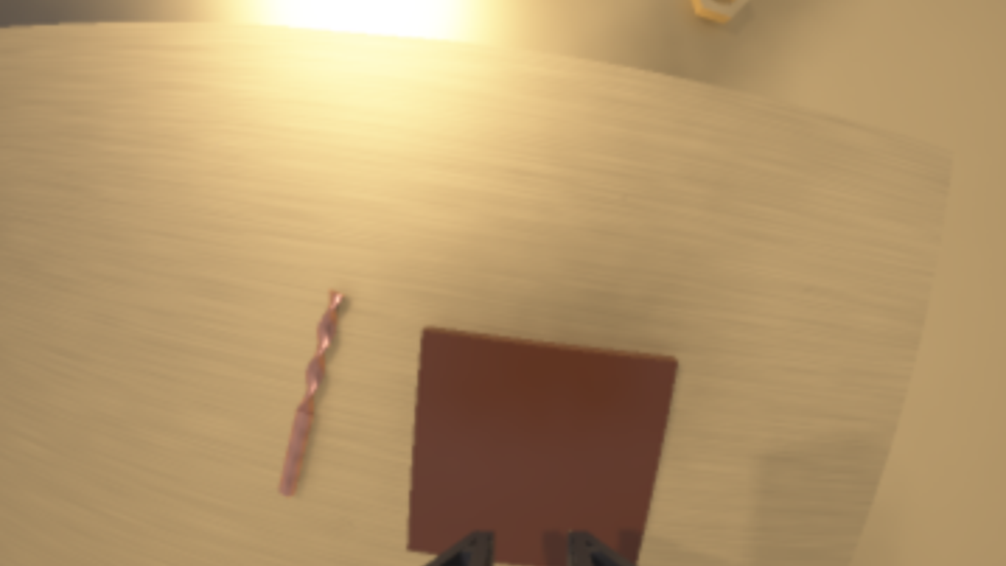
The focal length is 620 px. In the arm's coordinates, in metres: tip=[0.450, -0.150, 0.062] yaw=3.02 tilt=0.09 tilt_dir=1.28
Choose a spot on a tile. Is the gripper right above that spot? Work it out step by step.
Tile: at (533, 444)
Going straight down, the gripper lands at: (533, 473)
Gap right in the picture: about 0.000 m
Gap up in the picture: about 0.008 m
Picture right, in the arm's axes = (cos(yaw), sin(yaw)) = (cos(3.02), sin(3.02)) = (-0.993, 0.121)
Picture up, in the arm's axes = (-sin(yaw), cos(yaw)) = (-0.121, -0.993)
Move = gap right * picture right + gap up * picture up = 0.000 * (-0.993, 0.121) + 0.008 * (-0.121, -0.993) = (-0.001, -0.008) m
New position = tip + move = (0.450, -0.150) + (-0.001, -0.008) = (0.449, -0.158) m
Distance to move = sqrt((-0.001)^2 + (-0.008)^2) = 0.008 m
Lined up (within 0.02 m)? 0.008 < 0.02, so yes
